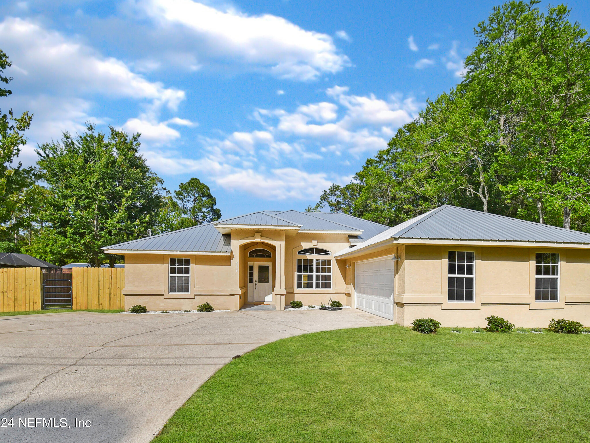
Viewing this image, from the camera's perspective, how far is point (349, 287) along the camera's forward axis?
759 inches

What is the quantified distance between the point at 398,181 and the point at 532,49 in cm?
1377

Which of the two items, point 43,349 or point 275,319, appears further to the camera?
point 275,319

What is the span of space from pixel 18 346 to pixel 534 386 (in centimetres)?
1234

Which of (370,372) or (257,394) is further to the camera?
(370,372)

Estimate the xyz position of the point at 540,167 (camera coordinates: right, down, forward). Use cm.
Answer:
(1420, -311, 1953)

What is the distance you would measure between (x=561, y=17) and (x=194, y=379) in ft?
90.3

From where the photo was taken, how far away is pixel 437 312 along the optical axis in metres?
11.6

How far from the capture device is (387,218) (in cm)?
3164

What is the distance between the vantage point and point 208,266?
17907mm

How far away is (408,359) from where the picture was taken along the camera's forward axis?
766cm

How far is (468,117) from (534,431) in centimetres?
2423

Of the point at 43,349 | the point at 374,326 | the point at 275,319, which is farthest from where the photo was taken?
the point at 275,319

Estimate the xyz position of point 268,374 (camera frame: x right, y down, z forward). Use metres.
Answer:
(-0.51, 2.95, 6.70)

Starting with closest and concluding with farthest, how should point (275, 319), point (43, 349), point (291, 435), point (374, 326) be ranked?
point (291, 435)
point (43, 349)
point (374, 326)
point (275, 319)

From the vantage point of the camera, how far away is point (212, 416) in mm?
4869

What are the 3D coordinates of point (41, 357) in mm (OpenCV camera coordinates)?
(-5991, 3216, 8471)

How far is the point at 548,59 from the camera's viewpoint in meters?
20.8

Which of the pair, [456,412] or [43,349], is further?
[43,349]

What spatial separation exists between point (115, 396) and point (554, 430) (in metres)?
6.49

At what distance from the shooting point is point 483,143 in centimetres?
2375

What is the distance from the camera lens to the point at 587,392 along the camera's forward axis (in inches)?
225

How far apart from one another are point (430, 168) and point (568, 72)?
10.5 metres
